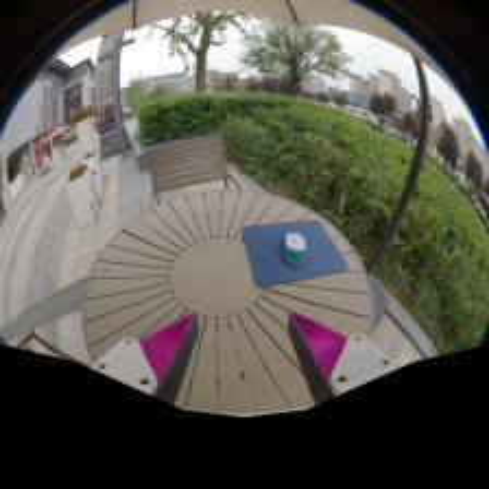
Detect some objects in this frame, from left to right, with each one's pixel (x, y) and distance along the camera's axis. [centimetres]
1. white planter: [94, 169], 206.3 cm
2. wooden slatted chair: [195, 160], 104.2 cm
3. tree: [219, 86], 369.3 cm
4. blue placemat: [269, 267], 45.9 cm

